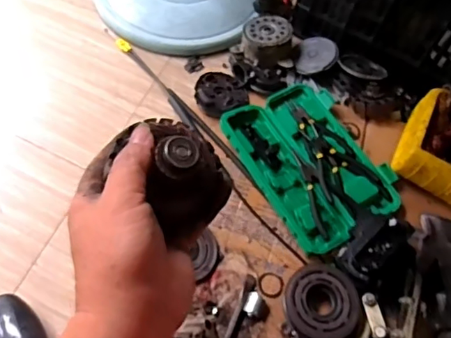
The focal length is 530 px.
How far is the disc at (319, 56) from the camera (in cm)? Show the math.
Edges: (297, 57), (338, 57)
True span ≈ 8.2 cm
Apparent span = 338 - 297 = 41 px
Distance from the camera = focal length * true span / apparent span = 530 * 8.2 / 41 = 106.0 cm
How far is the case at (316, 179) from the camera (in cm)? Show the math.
Edges: (245, 106), (339, 249)
True span ≈ 30.1 cm
Apparent span = sqrt((339 - 245)^2 + (249 - 106)^2) = 171 px
Distance from the camera = focal length * true span / apparent span = 530 * 30.1 / 171 = 93.3 cm
